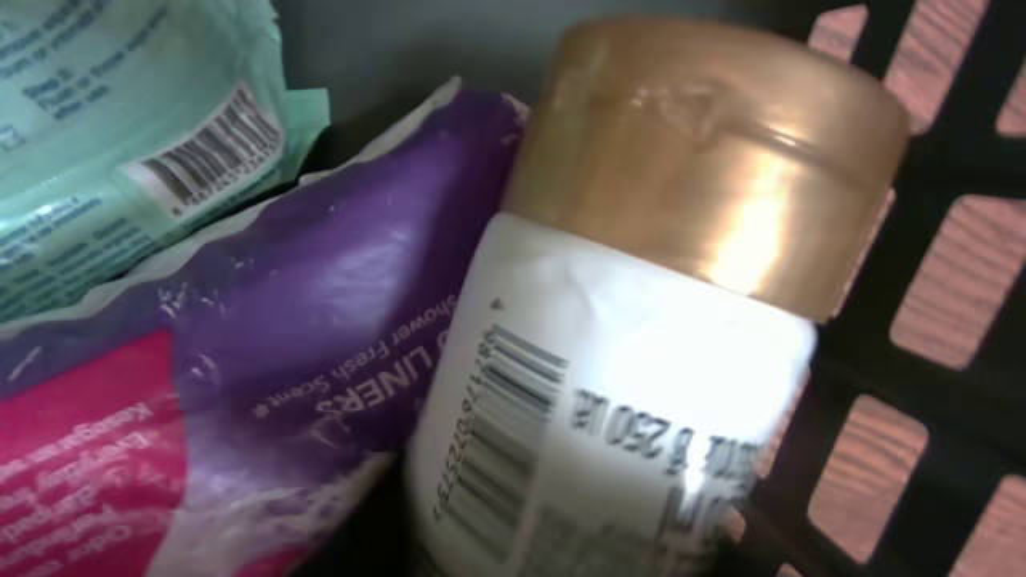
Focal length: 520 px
If a banner gradually covered the image from the bottom up, which of the barcode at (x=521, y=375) or the white bottle at (x=675, y=239) would be hidden first?
1: the barcode 2: the white bottle
1
Viewing this image upside down (turned, not mirrored), which side of the white bottle at (x=675, y=239) is the barcode on, right or left?
1: right 2: left
1
If the image is given a quarter turn counterclockwise, would the barcode end up above or below the white bottle at (x=675, y=239)?
1: above 2: below
2
Suppose the gold cap at (x=714, y=145) moved straight down the image without any sideways drift. Would it end up in the right half of the frame?
1: yes 2: no
1
